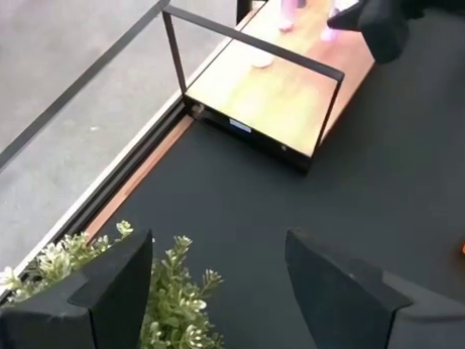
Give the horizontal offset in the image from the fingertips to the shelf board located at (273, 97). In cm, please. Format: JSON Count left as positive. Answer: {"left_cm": -10.3}
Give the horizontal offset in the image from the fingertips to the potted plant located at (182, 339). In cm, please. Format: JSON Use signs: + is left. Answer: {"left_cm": 1.6}
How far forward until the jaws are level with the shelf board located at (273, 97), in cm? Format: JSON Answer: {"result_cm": 36.4}
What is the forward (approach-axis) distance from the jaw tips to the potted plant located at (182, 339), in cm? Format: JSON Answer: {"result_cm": 6.8}
